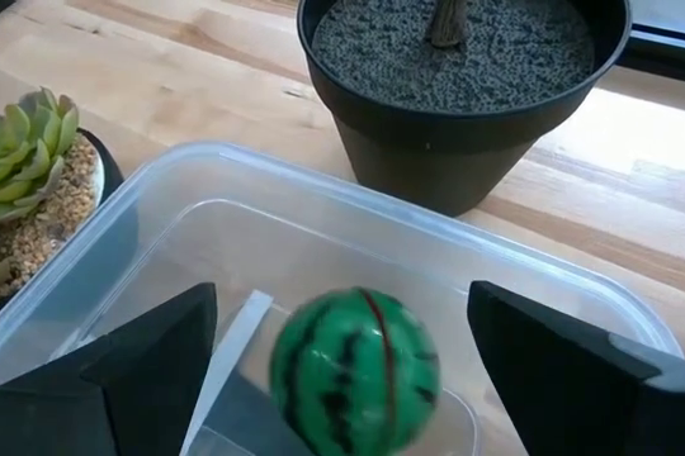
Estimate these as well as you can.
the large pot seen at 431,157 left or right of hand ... right
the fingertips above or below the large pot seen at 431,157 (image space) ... below
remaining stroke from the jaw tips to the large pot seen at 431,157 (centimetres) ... 5.9
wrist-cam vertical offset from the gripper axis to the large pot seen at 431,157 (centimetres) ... up: 2.6
